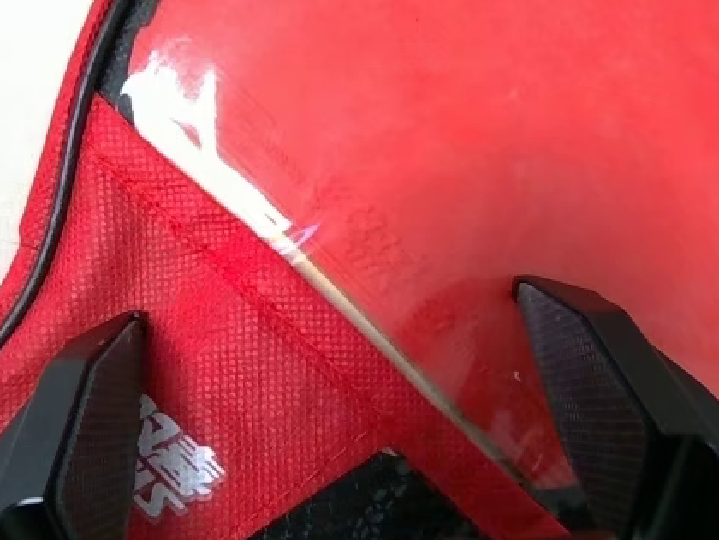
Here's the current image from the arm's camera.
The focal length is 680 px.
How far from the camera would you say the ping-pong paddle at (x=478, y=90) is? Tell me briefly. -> Seen from the camera, the ping-pong paddle at (x=478, y=90) lies at a depth of 0.141 metres.
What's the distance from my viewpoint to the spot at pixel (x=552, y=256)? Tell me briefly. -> The depth of the spot at pixel (x=552, y=256) is 0.136 metres.
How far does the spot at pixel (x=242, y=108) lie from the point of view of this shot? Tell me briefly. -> Measured from the camera, the spot at pixel (x=242, y=108) is 0.136 metres away.
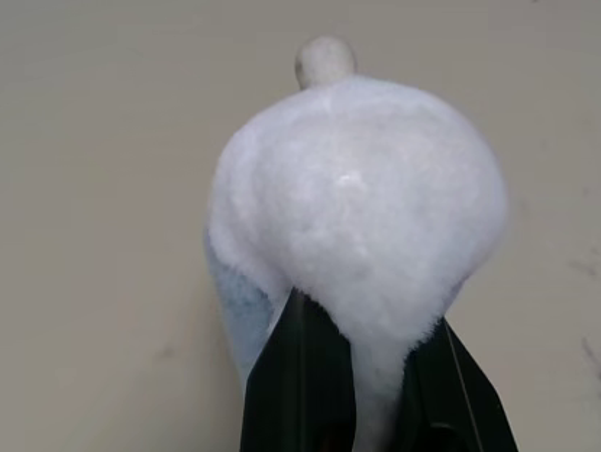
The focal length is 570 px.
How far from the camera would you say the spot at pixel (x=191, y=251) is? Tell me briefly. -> Seen from the camera, the spot at pixel (x=191, y=251) lies at a depth of 0.245 metres.
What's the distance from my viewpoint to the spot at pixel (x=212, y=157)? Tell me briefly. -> The depth of the spot at pixel (x=212, y=157) is 0.280 metres.
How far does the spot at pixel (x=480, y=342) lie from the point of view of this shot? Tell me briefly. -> Measured from the camera, the spot at pixel (x=480, y=342) is 0.218 metres away.
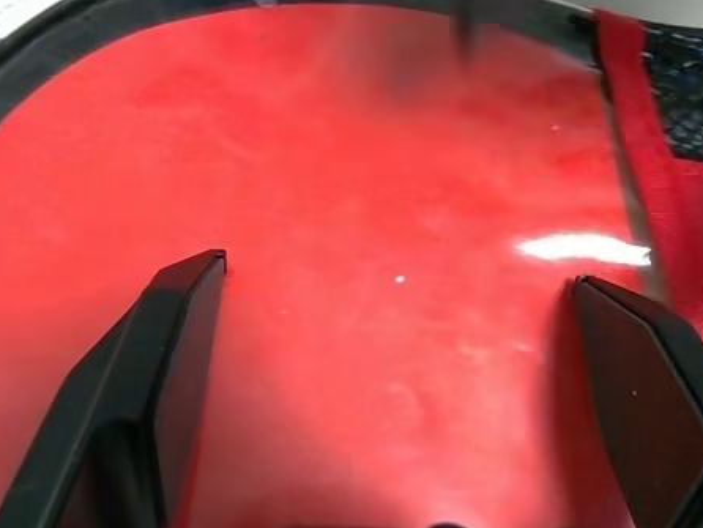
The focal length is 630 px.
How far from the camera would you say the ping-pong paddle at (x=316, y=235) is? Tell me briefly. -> Seen from the camera, the ping-pong paddle at (x=316, y=235) lies at a depth of 0.123 metres.
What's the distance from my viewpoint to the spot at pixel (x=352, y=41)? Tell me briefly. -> The depth of the spot at pixel (x=352, y=41) is 0.143 metres.
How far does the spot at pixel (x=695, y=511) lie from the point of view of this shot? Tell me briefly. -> Measured from the camera, the spot at pixel (x=695, y=511) is 0.083 metres away.
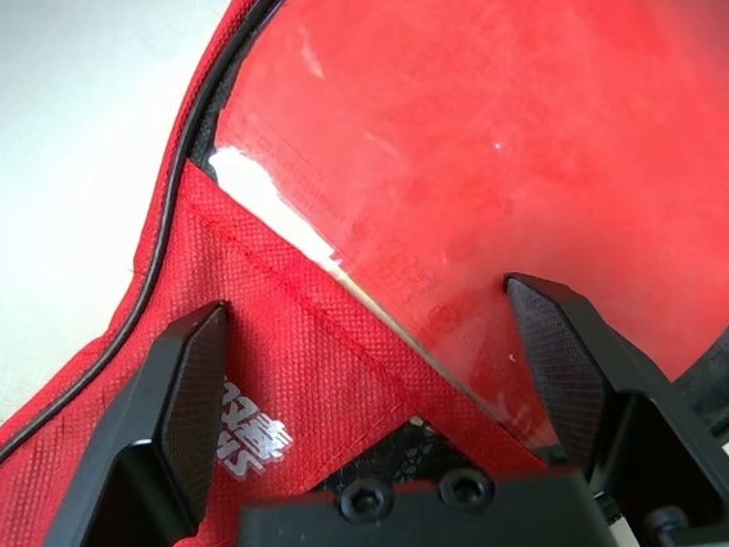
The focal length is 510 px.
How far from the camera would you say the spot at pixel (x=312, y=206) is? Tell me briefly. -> Seen from the camera, the spot at pixel (x=312, y=206) lies at a depth of 0.138 metres.
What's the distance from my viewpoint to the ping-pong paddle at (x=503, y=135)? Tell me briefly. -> The depth of the ping-pong paddle at (x=503, y=135) is 0.142 metres.
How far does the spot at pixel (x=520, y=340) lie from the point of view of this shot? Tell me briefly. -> Measured from the camera, the spot at pixel (x=520, y=340) is 0.136 metres away.
